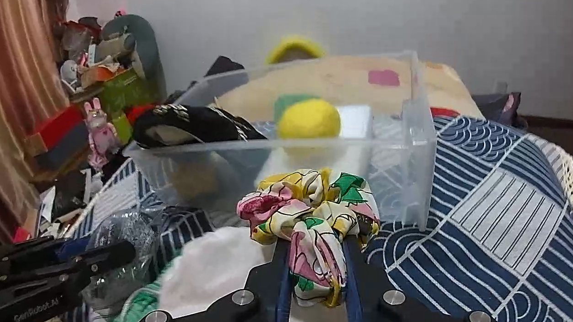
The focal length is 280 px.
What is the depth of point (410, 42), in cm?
138.4
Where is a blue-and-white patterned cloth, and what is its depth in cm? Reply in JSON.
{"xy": [501, 247], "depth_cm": 15.7}
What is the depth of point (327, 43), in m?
1.448
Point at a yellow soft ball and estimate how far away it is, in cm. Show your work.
Pixel: (310, 119)
Endpoints: (279, 119), (339, 117)
Size in the image = sqrt((339 - 279)^2 + (119 - 117)^2) = 60 px
Real size ≈ 4.5 cm
Depth = focal length * real size / size in the image = 280 * 4.5 / 60 = 21.0 cm
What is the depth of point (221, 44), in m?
1.493
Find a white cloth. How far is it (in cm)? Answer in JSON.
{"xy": [213, 265], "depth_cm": 14.9}
